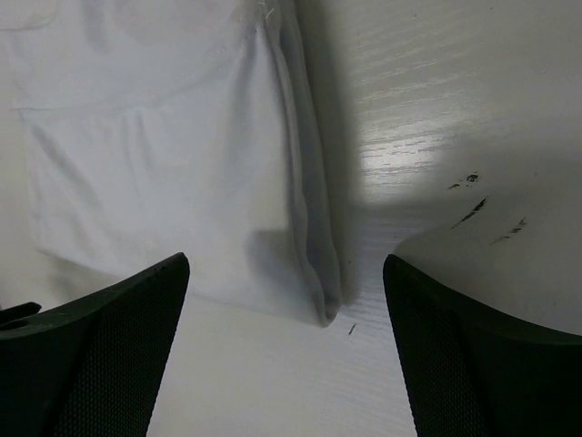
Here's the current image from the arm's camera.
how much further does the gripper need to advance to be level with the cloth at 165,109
The along-axis distance from the fingertips to the cloth at 165,109 works out to 4 in.
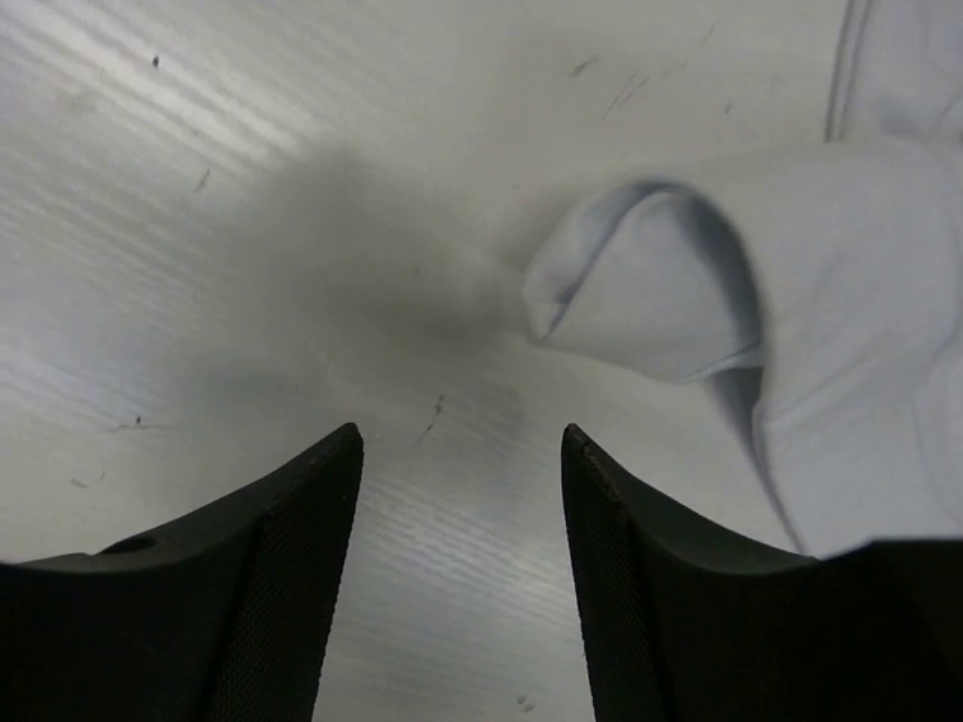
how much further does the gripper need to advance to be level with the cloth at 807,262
The along-axis distance from the fingertips to the cloth at 807,262 works out to 1 in.
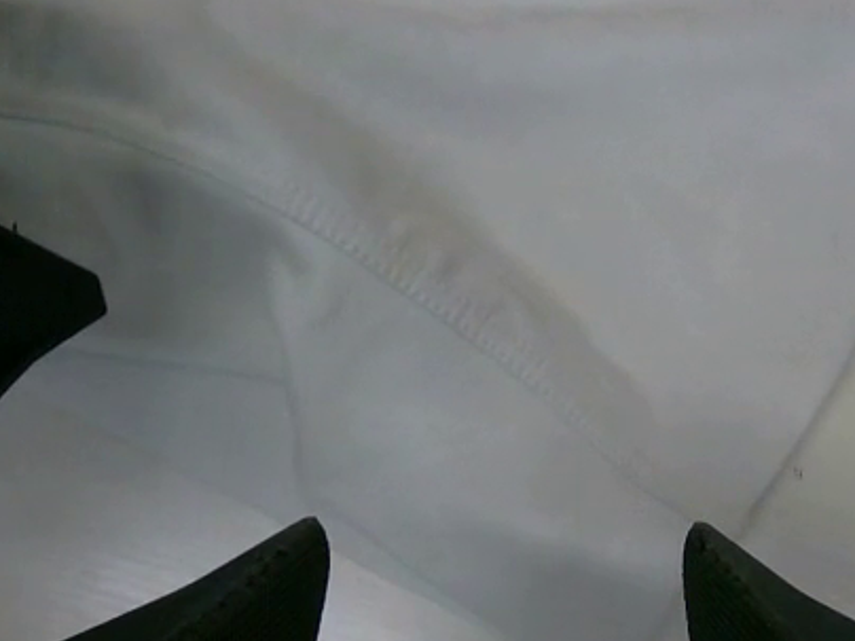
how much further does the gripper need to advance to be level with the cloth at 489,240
The along-axis distance from the fingertips to the cloth at 489,240 works out to 5 in.
